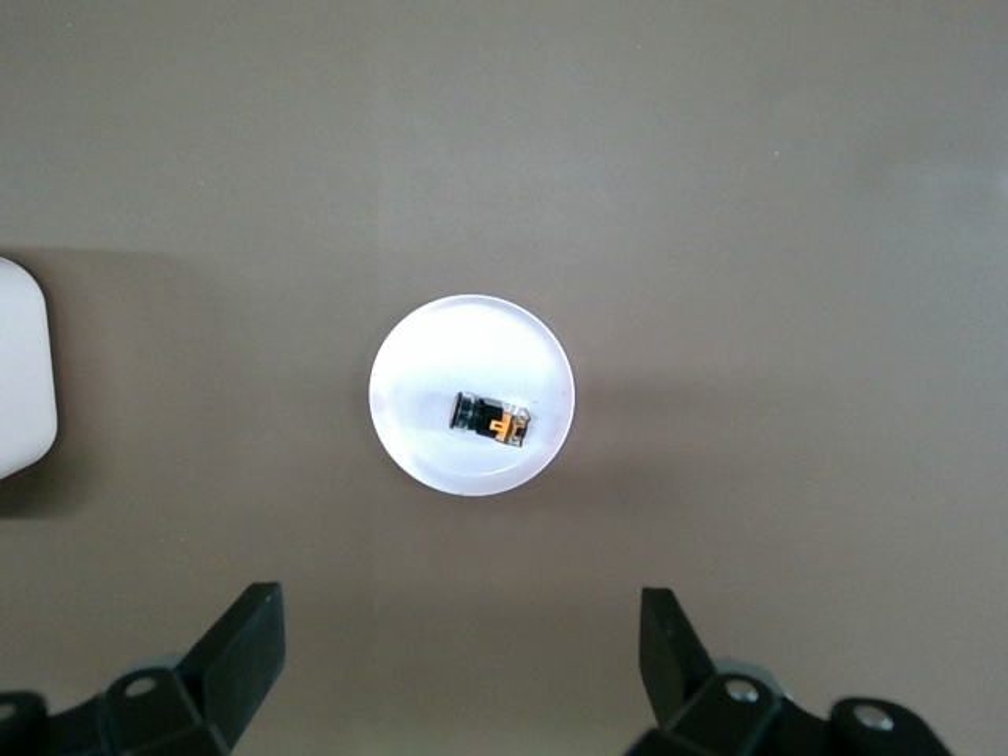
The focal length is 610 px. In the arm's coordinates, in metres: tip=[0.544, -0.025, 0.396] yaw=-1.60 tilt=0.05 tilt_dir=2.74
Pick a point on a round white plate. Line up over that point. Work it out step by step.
Round white plate: at (470, 342)
Where the gripper would land: (500, 373)
Gap right in the picture ≈ -0.027 m
Gap up in the picture ≈ 0.028 m
Picture right, in the arm's axes = (cos(yaw), sin(yaw)) = (cos(-1.60), sin(-1.60)) = (-0.029, -1.000)
Picture up, in the arm's axes = (-sin(yaw), cos(yaw)) = (1.000, -0.029)
Move = gap right × picture right + gap up × picture up = -0.027 × (-0.029, -1.000) + 0.028 × (1.000, -0.029) = (0.029, 0.026) m
New position = tip + move = (0.544, -0.025) + (0.029, 0.026) = (0.573, 0.001) m
Distance to move = √(0.029² + 0.026²) = 0.039 m
Lined up to begin with (within 0.02 m)? 0.039 ≥ 0.02, so no
